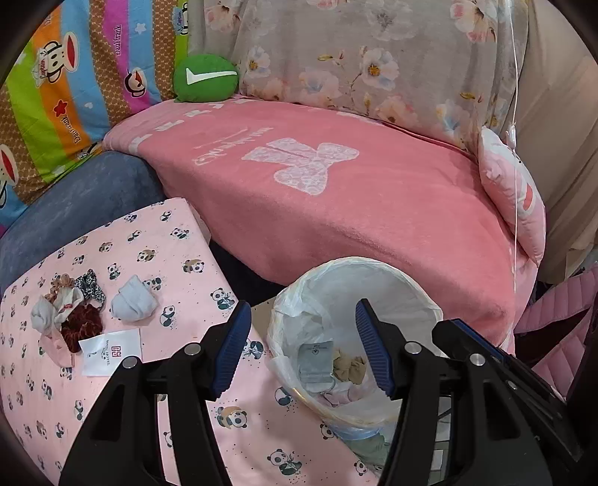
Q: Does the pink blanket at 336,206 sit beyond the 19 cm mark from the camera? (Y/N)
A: Y.
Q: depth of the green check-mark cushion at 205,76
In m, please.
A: 0.836 m.
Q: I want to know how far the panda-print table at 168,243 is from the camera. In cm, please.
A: 35.2 cm.
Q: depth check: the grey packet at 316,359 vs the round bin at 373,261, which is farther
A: The grey packet.
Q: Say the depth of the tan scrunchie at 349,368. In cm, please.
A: 43.0 cm.
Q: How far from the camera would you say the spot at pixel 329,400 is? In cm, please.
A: 35.3 cm.
